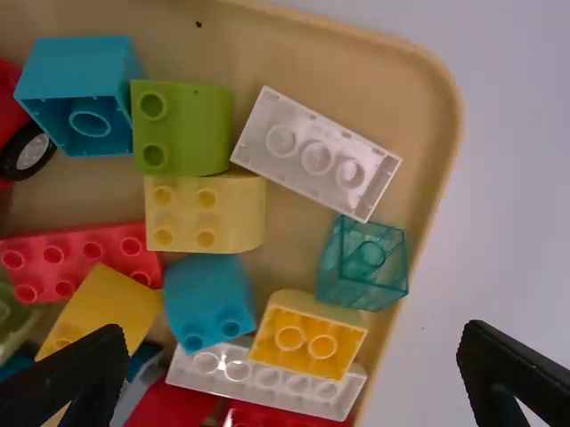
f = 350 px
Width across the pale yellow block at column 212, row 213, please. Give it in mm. About 30 mm
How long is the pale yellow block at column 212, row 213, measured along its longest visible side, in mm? About 48 mm
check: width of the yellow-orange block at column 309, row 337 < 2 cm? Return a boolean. False
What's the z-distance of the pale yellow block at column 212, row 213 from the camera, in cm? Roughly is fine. About 14 cm
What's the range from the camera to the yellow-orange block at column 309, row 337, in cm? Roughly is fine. About 16 cm
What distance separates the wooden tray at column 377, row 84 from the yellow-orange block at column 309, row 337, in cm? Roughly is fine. About 12 cm
